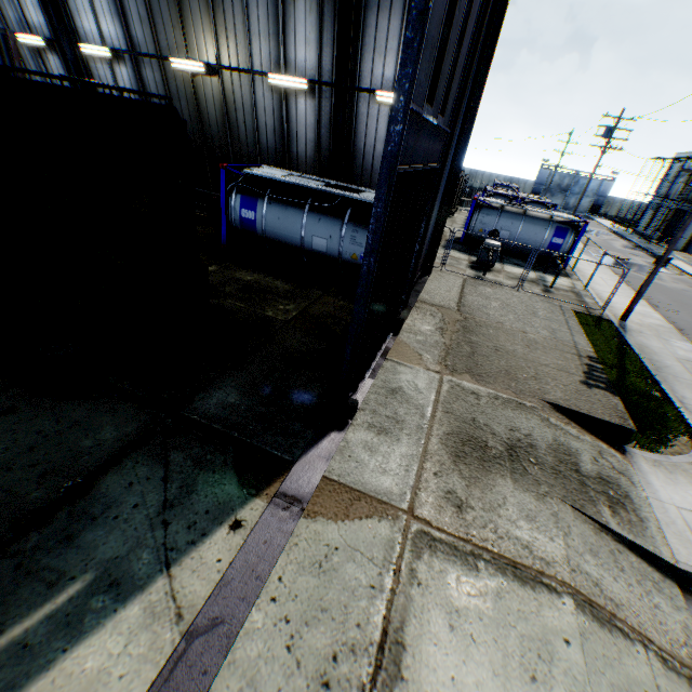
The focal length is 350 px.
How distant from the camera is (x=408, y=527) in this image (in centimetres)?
504

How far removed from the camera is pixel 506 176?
61281mm

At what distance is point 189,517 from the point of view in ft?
15.3

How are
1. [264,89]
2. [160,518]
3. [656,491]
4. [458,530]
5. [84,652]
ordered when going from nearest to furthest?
[84,652] < [160,518] < [458,530] < [656,491] < [264,89]

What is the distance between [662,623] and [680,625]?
1.41 feet

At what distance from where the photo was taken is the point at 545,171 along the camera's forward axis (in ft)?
193

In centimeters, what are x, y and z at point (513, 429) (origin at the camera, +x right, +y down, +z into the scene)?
(351, 176, 727)

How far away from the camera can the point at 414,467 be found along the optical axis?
599 centimetres

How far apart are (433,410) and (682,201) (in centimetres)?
5050

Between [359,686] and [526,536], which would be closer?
[359,686]

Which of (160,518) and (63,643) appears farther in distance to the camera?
(160,518)

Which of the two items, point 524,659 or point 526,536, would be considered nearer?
point 524,659

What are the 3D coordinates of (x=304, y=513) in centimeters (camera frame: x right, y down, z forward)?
(-60, 240, 496)

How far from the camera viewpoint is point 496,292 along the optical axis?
1473 cm

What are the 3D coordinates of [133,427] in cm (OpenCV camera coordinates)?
(-353, 136, 575)

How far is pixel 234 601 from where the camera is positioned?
12.8 ft

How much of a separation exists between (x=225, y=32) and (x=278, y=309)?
11101mm

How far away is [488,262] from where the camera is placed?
17.8 meters

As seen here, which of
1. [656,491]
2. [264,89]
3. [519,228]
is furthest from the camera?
[519,228]

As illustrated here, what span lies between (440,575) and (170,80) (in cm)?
1955

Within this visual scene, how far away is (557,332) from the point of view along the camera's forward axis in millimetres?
12086

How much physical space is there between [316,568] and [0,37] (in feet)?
74.8

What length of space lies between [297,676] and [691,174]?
5350 cm
